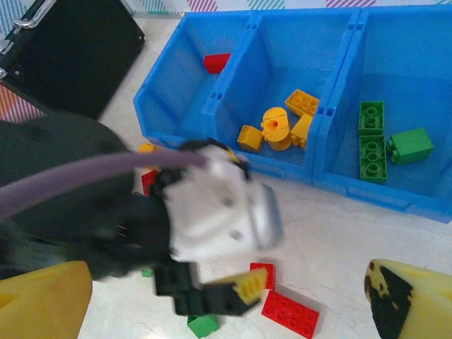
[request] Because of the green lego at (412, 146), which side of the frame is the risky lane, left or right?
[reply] right
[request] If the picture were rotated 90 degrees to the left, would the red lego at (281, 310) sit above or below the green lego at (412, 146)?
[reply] below
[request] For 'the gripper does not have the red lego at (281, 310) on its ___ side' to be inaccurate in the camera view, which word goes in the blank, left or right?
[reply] right
